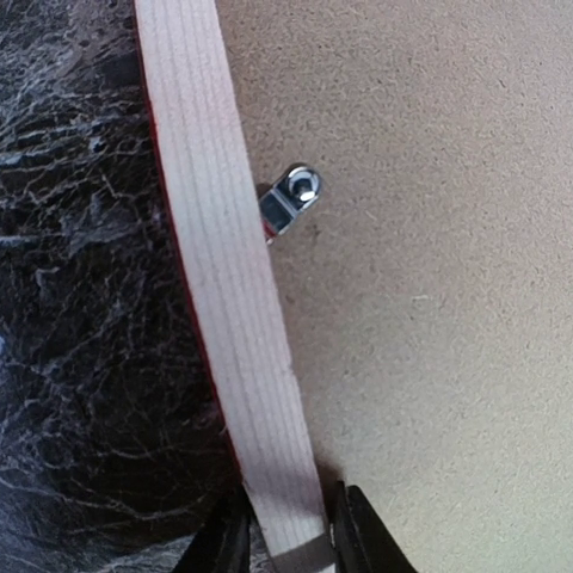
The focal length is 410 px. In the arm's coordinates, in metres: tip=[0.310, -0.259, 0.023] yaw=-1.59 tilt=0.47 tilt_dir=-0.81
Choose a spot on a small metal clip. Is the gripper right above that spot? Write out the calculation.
Small metal clip: at (294, 193)
Going straight down, the gripper lands at: (291, 505)
Gap right in the picture ≈ 0.003 m
Gap up in the picture ≈ 0.075 m
Picture right, in the arm's axes = (cos(yaw), sin(yaw)) = (cos(-1.59), sin(-1.59)) = (-0.019, -1.000)
Picture up, in the arm's axes = (-sin(yaw), cos(yaw)) = (1.000, -0.019)
Move = gap right · picture right + gap up · picture up = 0.003 · (-0.019, -1.000) + 0.075 · (1.000, -0.019) = (0.075, -0.004) m
New position = tip + move = (0.310, -0.259) + (0.075, -0.004) = (0.385, -0.263) m
Distance to move = √(0.075² + (-0.004)²) = 0.075 m
Lined up (within 0.02 m)? 0.075 ≥ 0.02, so no
